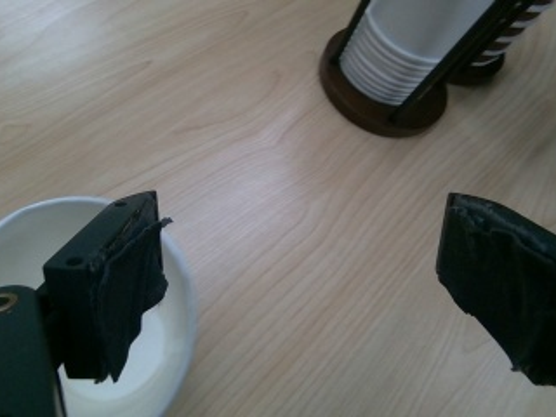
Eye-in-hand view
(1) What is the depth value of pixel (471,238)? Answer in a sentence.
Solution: It's roughly 0.088 m from the lens.
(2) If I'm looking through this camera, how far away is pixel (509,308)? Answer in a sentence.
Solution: I'd say 0.078 m.
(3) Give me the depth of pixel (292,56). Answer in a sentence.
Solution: The depth is 0.301 m.
